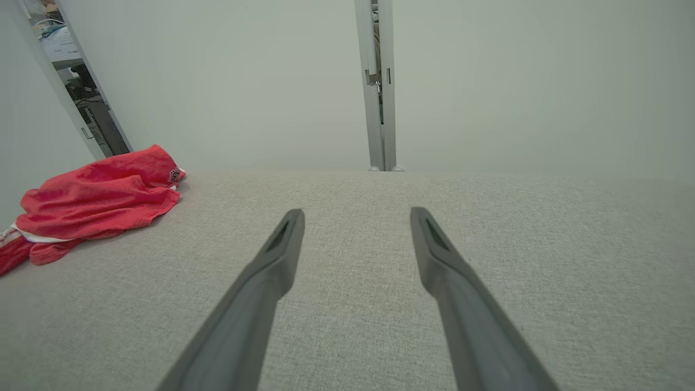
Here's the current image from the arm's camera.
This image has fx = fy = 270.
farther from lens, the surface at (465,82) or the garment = The surface at (465,82)
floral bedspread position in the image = Not in this picture
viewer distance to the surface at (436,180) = 41.8 cm
